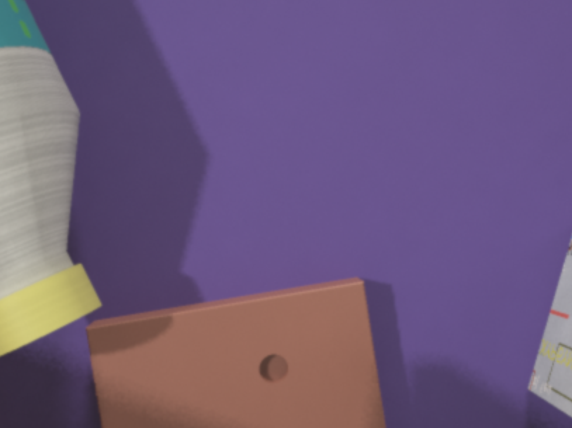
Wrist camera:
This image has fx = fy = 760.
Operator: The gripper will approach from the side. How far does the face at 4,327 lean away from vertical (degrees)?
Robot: about 67 deg
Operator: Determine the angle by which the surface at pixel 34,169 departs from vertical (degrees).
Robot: about 34 deg
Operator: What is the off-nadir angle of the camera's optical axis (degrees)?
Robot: about 3 deg
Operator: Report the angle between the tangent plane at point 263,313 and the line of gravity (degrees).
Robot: about 90 deg
